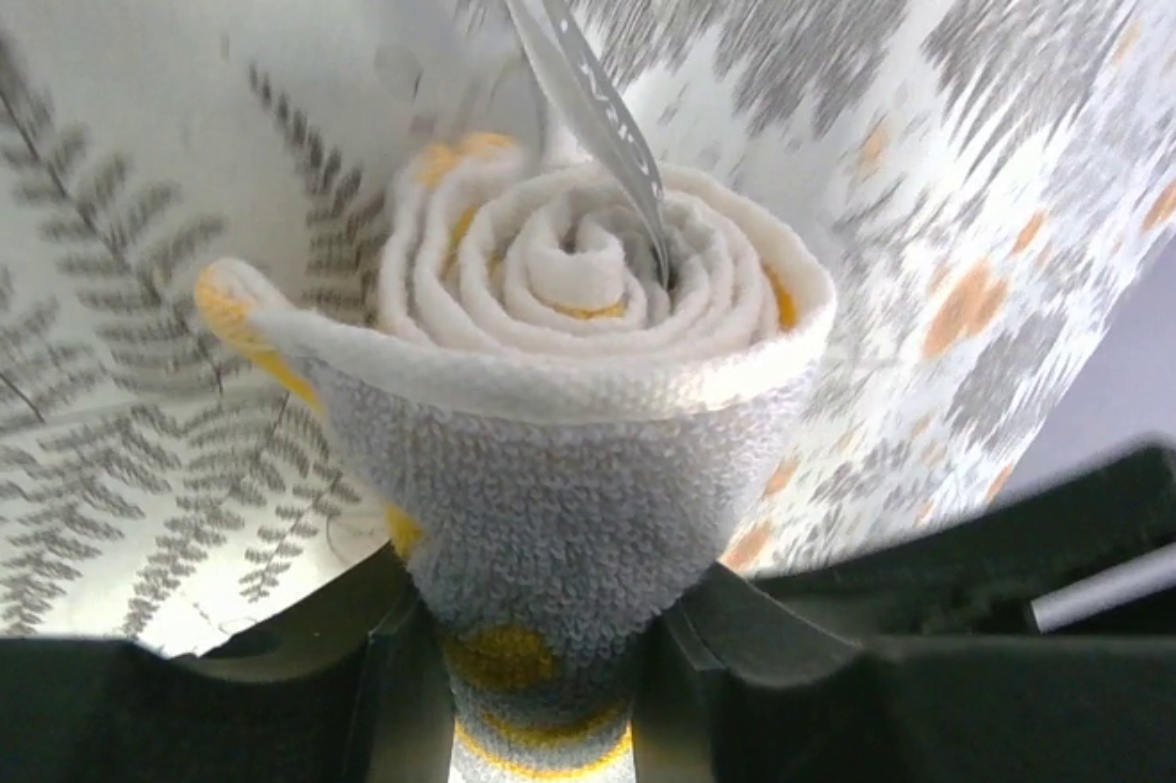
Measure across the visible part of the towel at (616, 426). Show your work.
Actual size ≈ 5.6 cm
Endpoints: (397, 549), (833, 306)
Size in the image = √((833 - 397)² + (549 - 306)²) = 499 px
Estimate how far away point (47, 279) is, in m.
0.10
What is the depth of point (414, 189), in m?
0.12
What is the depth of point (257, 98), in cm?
10.3
